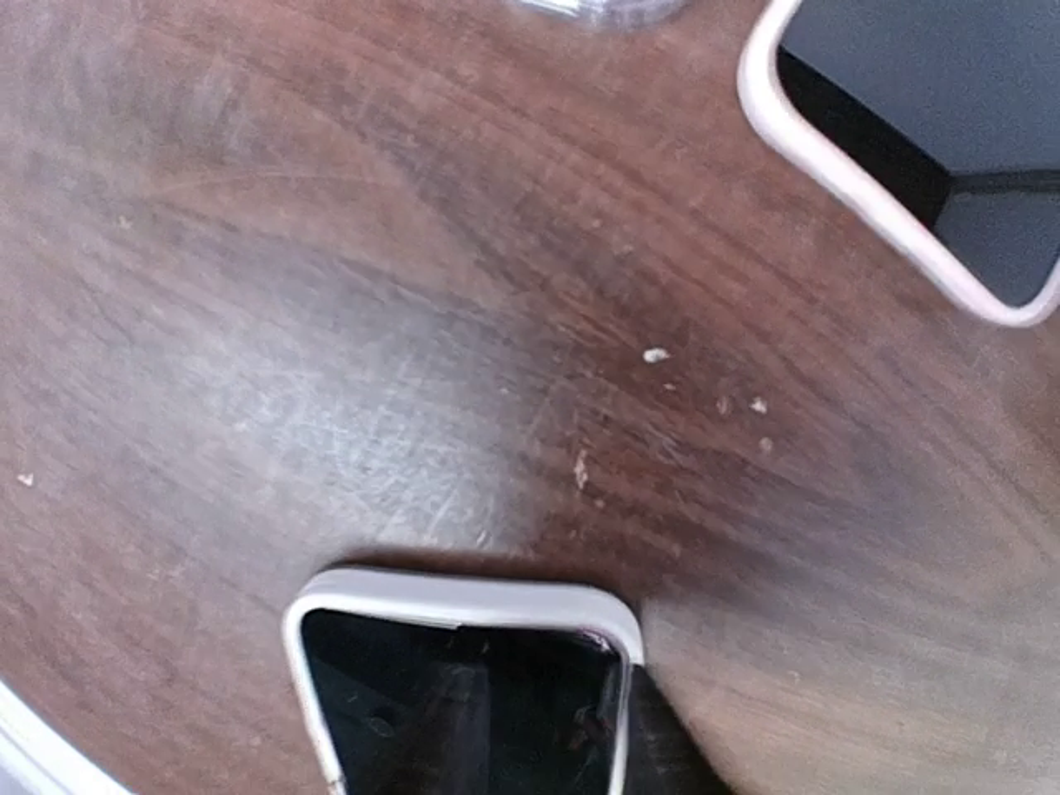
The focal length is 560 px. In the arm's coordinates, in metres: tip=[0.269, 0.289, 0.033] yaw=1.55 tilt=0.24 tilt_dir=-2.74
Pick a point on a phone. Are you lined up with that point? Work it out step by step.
Phone: pixel (915, 106)
Where the gripper would land: (551, 669)
Offset right in the picture ≈ 0.064 m
Offset up in the picture ≈ 0.104 m
Picture right, in the arm's axes = (cos(yaw), sin(yaw)) = (cos(1.55), sin(1.55)) = (0.021, 1.000)
Picture up, in the arm's axes = (-sin(yaw), cos(yaw)) = (-1.000, 0.021)
Move = offset right * picture right + offset up * picture up = 0.064 * (0.021, 1.000) + 0.104 * (-1.000, 0.021) = (-0.103, 0.066) m
Goal = tip + move = (0.269, 0.289) + (-0.103, 0.066) = (0.166, 0.355) m
Distance to move = sqrt((-0.103)^2 + 0.066^2) = 0.122 m
Lined up (within 0.02 m)? 0.122 >= 0.02, so no
